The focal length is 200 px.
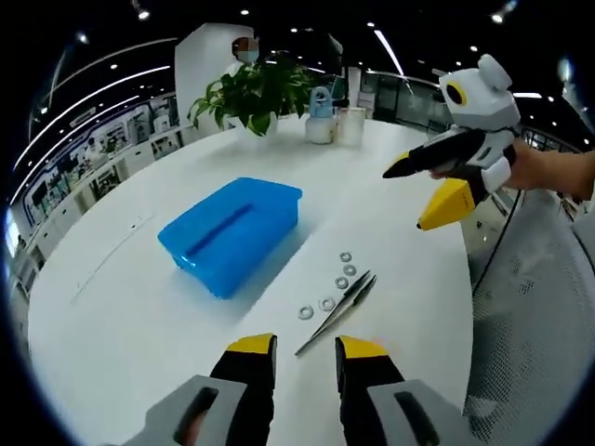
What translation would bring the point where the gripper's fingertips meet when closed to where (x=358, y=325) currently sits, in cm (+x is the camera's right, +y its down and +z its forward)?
(4.7, 2.7, 5.7)

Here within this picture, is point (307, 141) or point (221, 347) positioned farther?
point (307, 141)

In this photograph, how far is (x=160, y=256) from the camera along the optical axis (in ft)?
0.80

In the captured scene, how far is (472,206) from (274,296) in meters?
0.20

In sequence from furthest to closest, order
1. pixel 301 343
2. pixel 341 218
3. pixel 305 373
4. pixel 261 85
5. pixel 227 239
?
pixel 261 85, pixel 341 218, pixel 227 239, pixel 301 343, pixel 305 373

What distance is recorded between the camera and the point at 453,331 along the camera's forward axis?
0.15 m

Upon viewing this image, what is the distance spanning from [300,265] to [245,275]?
0.216 ft

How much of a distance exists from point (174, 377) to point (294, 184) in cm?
37.7

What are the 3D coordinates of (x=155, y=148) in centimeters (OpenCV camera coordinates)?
(-286.1, -170.4, 260.1)

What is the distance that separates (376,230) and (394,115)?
19.454ft

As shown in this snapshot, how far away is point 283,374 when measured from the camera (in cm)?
13.9

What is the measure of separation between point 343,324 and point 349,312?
0.01 m

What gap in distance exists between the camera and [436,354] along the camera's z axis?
13.6 centimetres

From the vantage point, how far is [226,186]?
0.912 ft

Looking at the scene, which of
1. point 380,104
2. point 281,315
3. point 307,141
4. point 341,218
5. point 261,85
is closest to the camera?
point 281,315

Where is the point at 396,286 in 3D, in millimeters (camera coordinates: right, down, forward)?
(103, 56, 203)

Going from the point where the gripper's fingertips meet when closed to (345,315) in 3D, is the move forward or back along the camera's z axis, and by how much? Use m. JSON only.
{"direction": "forward", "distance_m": 0.066}

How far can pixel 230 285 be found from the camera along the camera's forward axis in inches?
7.48

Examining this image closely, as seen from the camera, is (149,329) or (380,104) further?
(380,104)

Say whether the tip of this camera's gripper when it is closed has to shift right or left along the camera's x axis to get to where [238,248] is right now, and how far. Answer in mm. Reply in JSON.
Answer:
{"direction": "left", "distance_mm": 71}

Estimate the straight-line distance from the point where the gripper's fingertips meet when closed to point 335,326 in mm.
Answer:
68

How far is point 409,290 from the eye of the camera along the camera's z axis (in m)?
0.20

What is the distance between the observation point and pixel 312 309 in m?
0.19

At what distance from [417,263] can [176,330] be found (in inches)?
11.98

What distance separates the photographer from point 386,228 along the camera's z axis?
0.28 m

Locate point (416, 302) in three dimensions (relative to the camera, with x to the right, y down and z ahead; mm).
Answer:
(123, 72, 185)

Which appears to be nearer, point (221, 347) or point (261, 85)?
point (221, 347)
